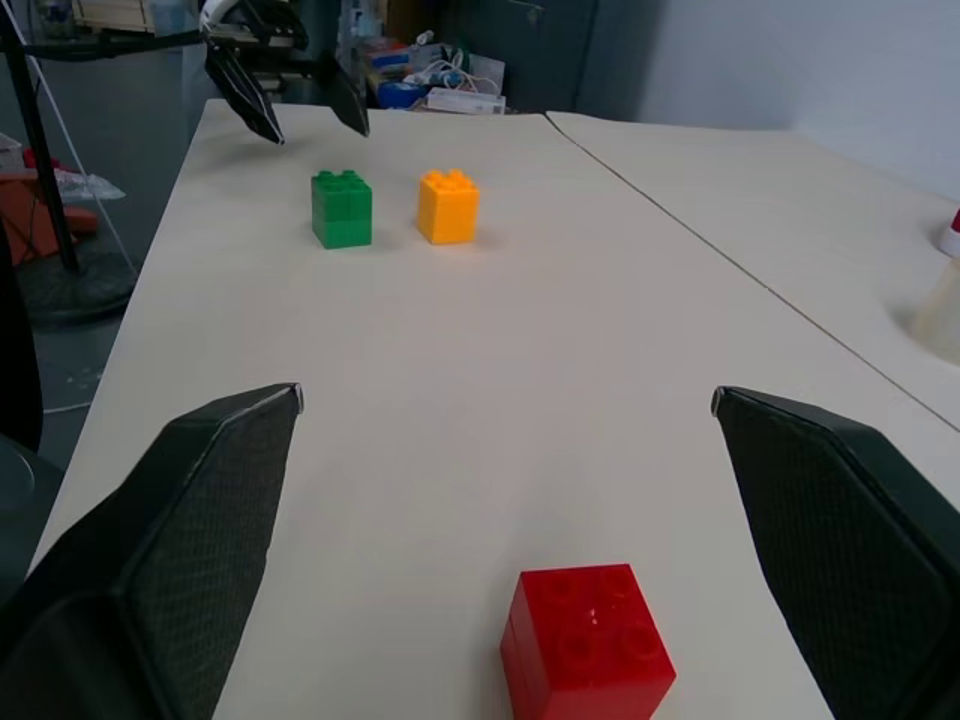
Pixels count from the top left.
The width of the small green studded plastic cube at pixel (341, 195) is 3.7cm.
The camera's distance to the red cube at pixel (581, 648) comes out to 13.8cm.
In camera coordinates, the small green studded plastic cube at pixel (341, 195) has a depth of 35.3cm.
